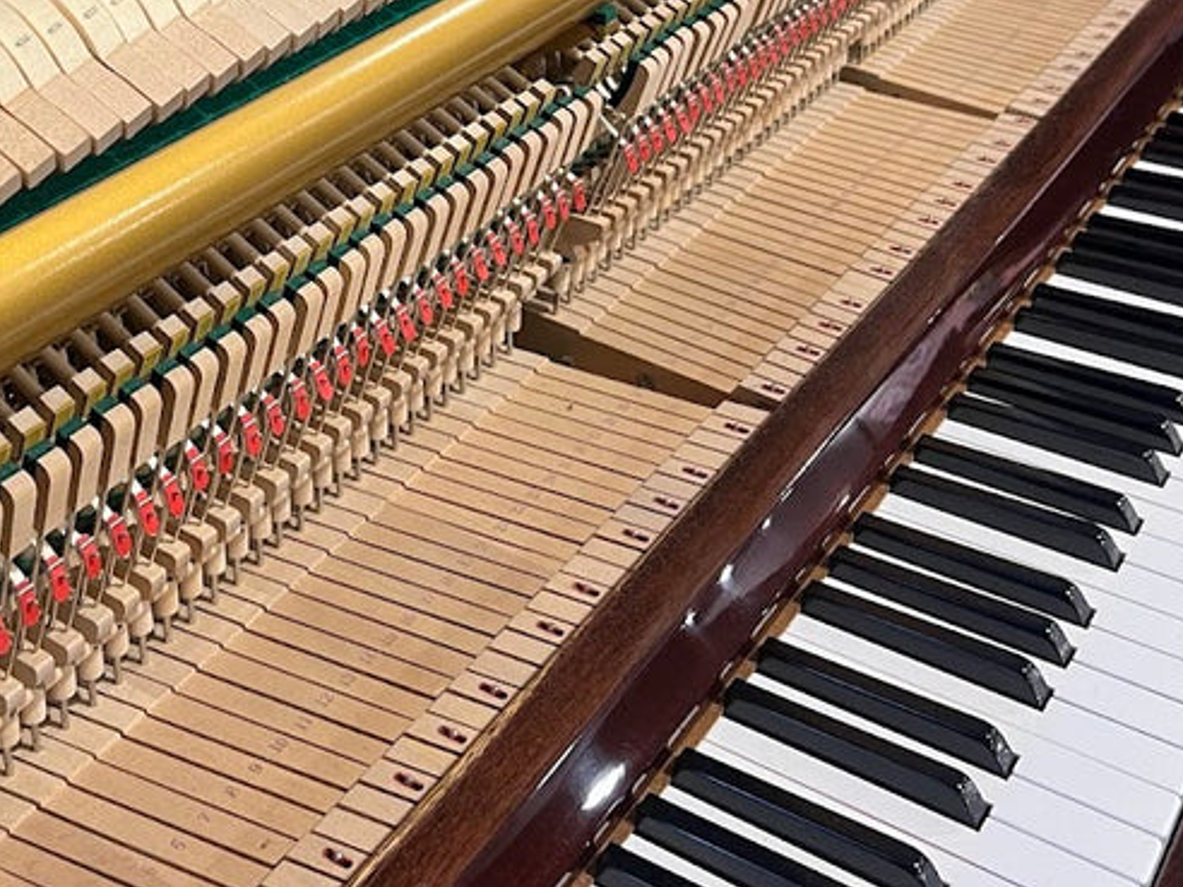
[request] Depth reading at the white piano key located at (1027,729)?
[reply] 79.7 cm.
[request] Tell me how far into the scene the black piano key located at (813,828) sits, measured from the camera.
[reply] 74.7 cm.
[request] How far off is the white piano key located at (1027,729) from the black piano key located at (813,828)?
[reply] 9.4 cm.
[request] Report the longest visible dimension of the white piano key located at (1027,729).
[reply] 13.5 cm.
